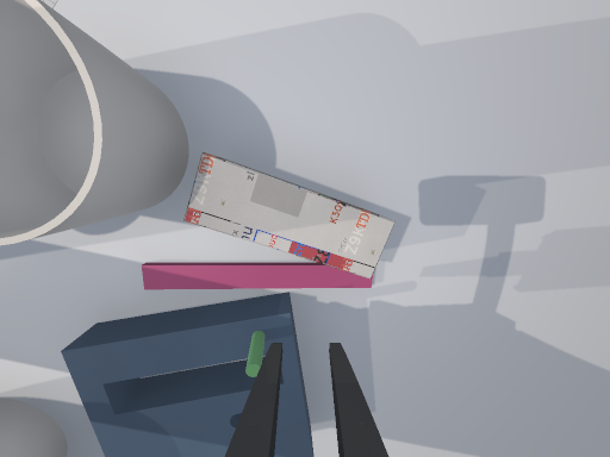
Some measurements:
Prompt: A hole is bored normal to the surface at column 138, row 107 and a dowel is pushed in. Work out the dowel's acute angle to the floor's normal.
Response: 89°.

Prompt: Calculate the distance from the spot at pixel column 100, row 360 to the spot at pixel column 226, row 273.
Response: 81 mm.

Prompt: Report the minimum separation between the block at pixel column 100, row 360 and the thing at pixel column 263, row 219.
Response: 37 mm.

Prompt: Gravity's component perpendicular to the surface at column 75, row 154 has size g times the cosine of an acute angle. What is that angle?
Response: 0°.

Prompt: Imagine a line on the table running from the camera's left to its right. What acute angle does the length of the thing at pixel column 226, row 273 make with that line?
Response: 2°.

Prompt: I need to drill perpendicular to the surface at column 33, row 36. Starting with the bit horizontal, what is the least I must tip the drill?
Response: 1°.

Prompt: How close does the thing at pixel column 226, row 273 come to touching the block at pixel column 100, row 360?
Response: 5 mm.

